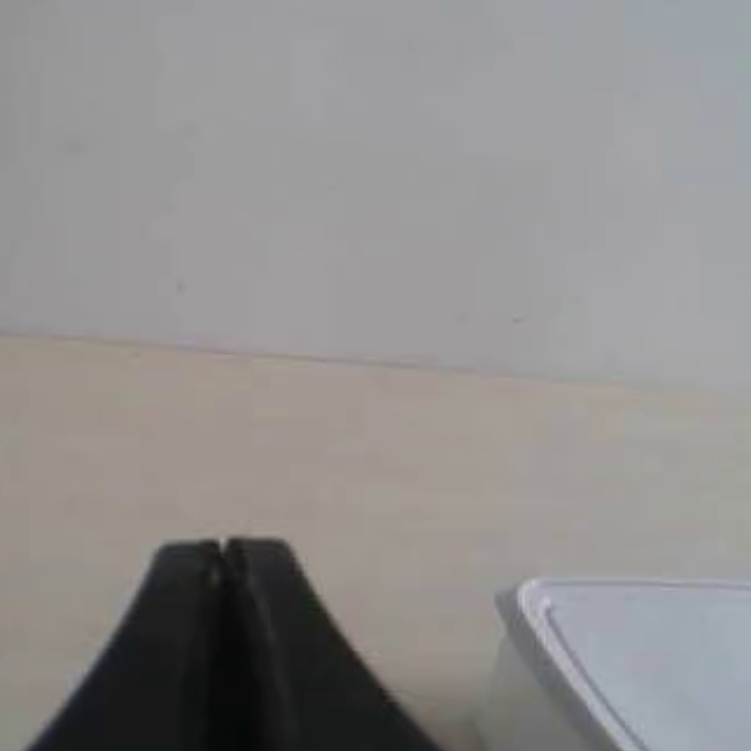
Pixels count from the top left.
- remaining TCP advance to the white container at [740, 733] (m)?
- Approx. 0.214 m.
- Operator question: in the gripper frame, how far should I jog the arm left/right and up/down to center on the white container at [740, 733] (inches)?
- Right: 6.9 in, down: 7.6 in.
